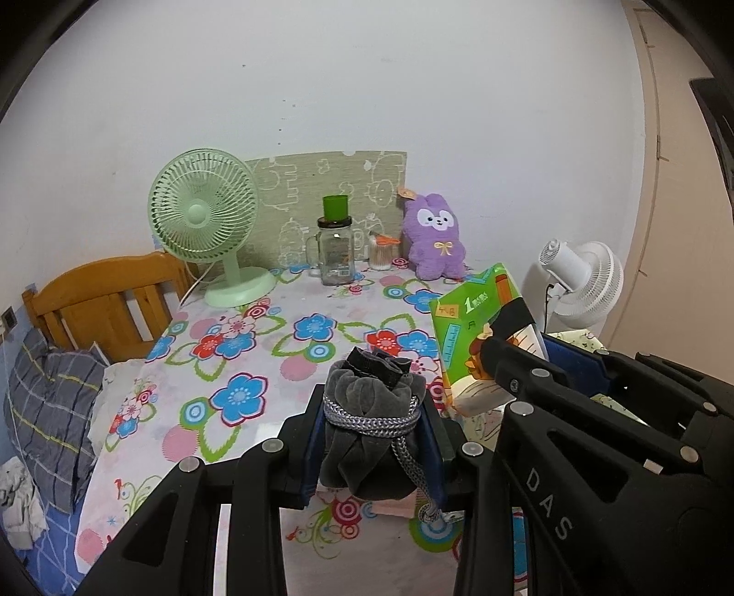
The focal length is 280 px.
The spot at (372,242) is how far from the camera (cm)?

The spot at (372,242) sits about 64.2 cm away.

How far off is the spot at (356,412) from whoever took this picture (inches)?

3.6 in.

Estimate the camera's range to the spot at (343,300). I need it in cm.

I'd say 54.8 cm.

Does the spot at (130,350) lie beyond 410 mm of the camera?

yes

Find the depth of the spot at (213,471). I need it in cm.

That's 6.7 cm.

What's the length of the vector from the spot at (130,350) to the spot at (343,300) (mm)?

roughly 791 mm

